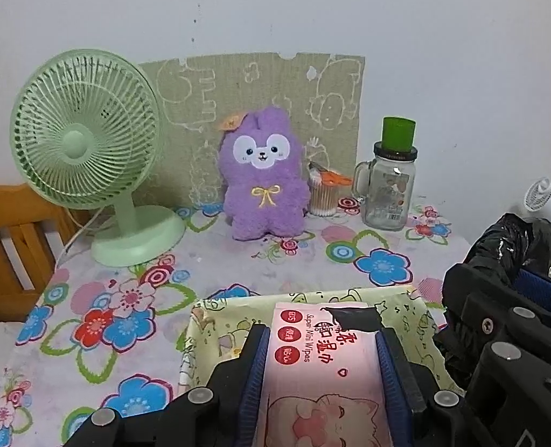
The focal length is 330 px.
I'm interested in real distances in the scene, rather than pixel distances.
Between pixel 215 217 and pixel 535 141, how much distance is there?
0.76 meters

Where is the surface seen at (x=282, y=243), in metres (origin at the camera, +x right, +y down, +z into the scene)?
(0.011, 0.031, 0.512)

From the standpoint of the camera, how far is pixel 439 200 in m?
0.68

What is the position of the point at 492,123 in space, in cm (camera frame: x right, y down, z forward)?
(46.7, -23.2, 59.3)

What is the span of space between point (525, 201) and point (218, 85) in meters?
0.69

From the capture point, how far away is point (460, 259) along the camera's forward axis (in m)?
0.46

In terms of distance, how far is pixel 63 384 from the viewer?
28.4 centimetres

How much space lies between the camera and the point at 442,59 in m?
0.53

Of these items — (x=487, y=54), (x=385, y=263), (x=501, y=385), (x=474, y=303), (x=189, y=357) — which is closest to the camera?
(x=501, y=385)

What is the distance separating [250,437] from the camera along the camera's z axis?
0.07 metres

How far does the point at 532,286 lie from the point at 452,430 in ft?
0.28

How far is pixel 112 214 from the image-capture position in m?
0.61

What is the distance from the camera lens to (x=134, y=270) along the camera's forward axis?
46.6 cm

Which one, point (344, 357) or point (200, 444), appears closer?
point (200, 444)

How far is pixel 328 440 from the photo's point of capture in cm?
8.2

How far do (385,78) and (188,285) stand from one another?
0.48 m

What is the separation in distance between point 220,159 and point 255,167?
2.74 inches

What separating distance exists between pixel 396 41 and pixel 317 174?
291mm

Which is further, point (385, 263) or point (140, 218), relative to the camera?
point (140, 218)

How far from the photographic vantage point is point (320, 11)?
18.93 inches

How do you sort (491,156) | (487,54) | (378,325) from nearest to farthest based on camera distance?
(378,325)
(487,54)
(491,156)

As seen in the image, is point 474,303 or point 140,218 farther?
point 140,218

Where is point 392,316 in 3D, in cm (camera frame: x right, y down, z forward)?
(10.5, 8.4, 27.8)
